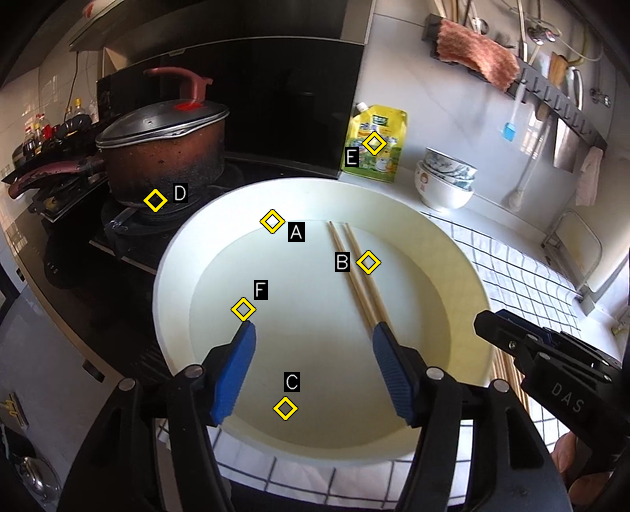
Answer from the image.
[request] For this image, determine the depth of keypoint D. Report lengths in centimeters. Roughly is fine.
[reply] 23 cm
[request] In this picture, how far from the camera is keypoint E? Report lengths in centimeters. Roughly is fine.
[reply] 48 cm
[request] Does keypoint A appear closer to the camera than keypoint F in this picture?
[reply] No
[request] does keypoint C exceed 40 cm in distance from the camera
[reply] No
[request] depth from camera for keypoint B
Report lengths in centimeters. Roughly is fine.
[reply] 27 cm
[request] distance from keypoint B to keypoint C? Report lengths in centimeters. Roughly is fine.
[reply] 18 cm
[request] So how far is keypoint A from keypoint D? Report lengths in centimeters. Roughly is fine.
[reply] 15 cm
